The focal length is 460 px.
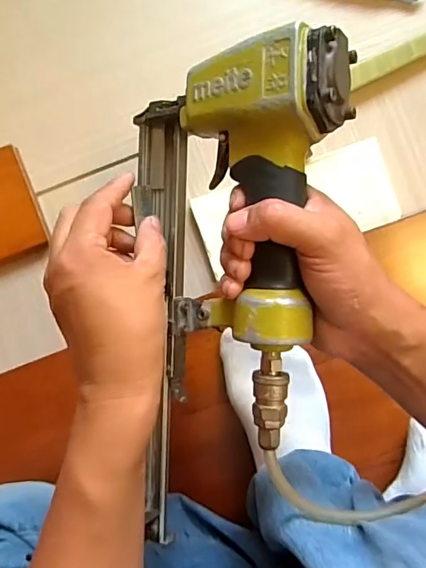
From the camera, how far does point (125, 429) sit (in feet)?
0.905

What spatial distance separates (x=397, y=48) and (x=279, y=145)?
1.105 ft

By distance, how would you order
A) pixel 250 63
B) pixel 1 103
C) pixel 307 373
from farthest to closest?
1. pixel 1 103
2. pixel 307 373
3. pixel 250 63

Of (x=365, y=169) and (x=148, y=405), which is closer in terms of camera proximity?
(x=148, y=405)

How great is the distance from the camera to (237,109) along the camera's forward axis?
0.283 metres

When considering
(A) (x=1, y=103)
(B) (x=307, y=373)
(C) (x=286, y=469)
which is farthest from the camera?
(A) (x=1, y=103)

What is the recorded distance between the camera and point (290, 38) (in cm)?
25.9

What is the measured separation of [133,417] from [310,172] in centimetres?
36.5

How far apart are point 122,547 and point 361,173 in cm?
43.4

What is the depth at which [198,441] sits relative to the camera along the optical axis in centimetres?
54.6

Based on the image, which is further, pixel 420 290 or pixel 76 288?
pixel 420 290

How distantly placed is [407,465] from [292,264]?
12.67 inches

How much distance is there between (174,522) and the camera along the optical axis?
0.488m

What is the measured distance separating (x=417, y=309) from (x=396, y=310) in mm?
14

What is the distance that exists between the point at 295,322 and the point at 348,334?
0.110 feet

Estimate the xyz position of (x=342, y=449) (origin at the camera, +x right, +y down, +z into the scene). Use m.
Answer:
(0.152, 0.194, 0.548)

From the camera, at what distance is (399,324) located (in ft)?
0.897

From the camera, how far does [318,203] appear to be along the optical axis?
0.958 feet

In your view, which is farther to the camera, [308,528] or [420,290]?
[420,290]

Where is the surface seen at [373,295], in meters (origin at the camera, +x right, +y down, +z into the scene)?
(0.095, 0.007, 0.272)

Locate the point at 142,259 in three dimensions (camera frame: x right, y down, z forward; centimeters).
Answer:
(-4.6, -1.6, 30.5)

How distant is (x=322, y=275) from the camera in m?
0.267

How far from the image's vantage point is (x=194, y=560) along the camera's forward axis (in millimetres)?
450
